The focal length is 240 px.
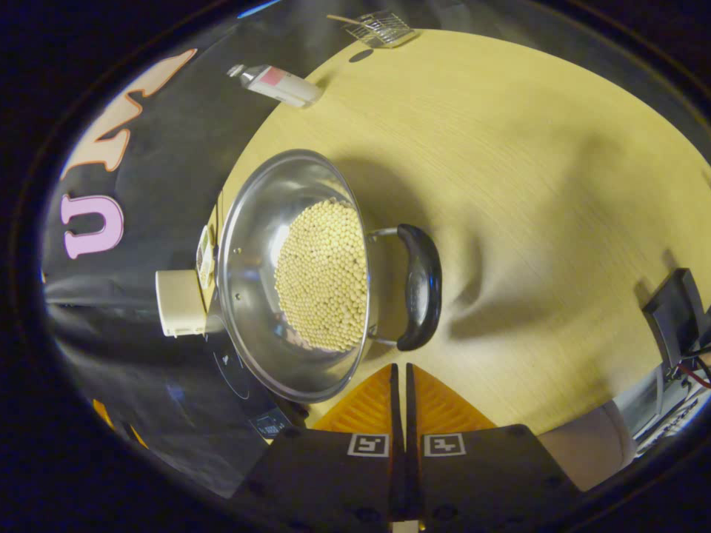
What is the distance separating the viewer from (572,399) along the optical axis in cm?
10.0

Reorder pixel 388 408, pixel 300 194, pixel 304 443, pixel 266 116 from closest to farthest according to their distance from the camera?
pixel 304 443 < pixel 388 408 < pixel 300 194 < pixel 266 116

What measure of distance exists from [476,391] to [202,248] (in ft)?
2.468

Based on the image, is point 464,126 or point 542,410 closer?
point 542,410

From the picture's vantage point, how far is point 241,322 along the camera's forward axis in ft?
0.965

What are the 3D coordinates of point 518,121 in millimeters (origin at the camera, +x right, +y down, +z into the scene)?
(134, -152, 133)

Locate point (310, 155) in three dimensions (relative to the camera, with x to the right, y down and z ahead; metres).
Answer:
(-0.045, -0.113, 0.191)

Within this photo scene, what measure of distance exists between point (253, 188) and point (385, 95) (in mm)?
213

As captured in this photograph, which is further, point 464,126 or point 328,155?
point 328,155

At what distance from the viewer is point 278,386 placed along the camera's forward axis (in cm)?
22.9

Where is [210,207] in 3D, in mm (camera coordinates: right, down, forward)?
(-445, -198, 593)

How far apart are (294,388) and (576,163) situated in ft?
1.174

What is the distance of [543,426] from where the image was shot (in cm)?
11.2

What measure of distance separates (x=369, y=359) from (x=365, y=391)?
0.138 m

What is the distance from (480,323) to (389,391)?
0.104 m

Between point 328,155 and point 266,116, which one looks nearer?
point 328,155

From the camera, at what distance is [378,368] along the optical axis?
8.99 inches

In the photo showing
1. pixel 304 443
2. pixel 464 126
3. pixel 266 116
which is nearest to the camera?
pixel 304 443

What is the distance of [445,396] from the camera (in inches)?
3.63

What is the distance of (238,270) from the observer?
1.015ft

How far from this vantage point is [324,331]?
0.268 m

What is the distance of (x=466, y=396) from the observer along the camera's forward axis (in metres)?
0.166

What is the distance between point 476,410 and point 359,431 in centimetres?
5.2
